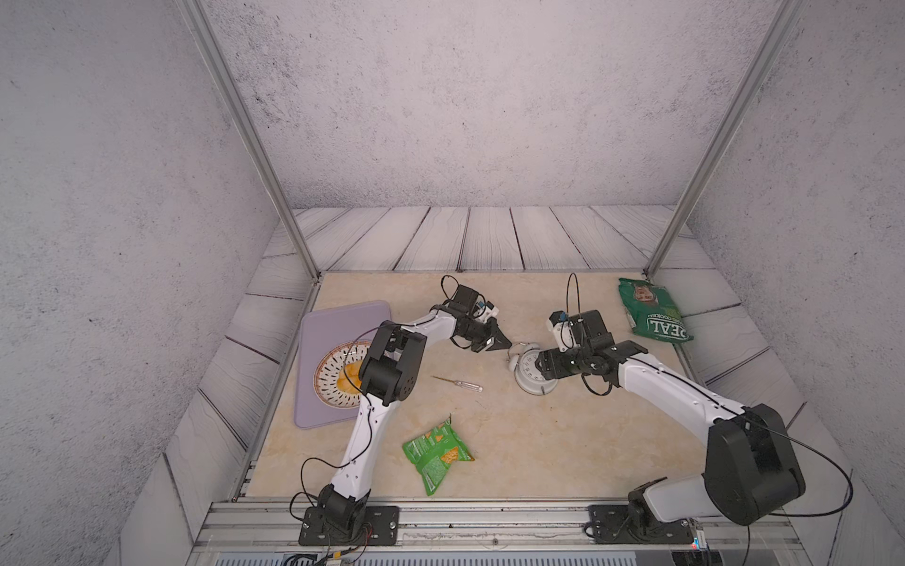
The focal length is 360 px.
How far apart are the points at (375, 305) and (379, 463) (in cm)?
47.6
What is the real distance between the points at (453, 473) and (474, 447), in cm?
7.7
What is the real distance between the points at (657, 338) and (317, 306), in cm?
104.7
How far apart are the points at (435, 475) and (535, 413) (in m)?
0.292
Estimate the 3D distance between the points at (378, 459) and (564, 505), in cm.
43.4
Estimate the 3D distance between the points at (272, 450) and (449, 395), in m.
0.443
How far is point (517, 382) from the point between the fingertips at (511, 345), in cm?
10.3
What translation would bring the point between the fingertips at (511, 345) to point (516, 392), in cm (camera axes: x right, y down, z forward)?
0.8, 11.8, -5.0
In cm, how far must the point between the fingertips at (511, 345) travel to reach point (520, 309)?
16.2
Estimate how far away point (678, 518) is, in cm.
58.2
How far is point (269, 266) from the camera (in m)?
1.002
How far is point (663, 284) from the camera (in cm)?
120.3
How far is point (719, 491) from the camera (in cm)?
45.3
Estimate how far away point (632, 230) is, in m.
1.145
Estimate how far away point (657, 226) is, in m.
1.134
